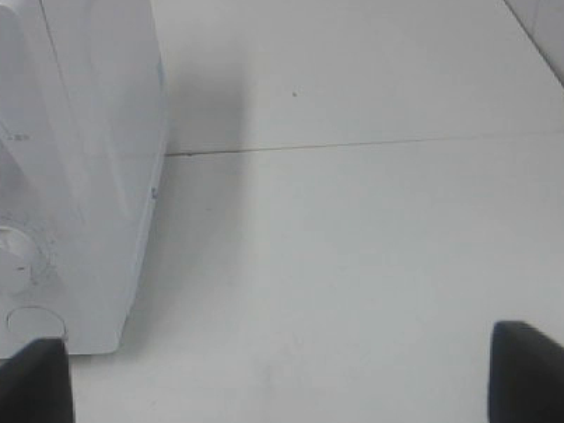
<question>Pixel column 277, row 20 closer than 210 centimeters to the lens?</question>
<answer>yes</answer>
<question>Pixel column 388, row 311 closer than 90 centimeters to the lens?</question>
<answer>yes</answer>
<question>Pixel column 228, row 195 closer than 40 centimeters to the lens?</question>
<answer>no</answer>
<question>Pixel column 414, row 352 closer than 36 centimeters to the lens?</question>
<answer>no</answer>
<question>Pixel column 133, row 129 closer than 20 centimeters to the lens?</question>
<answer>no</answer>
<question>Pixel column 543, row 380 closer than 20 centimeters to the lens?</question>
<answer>yes</answer>
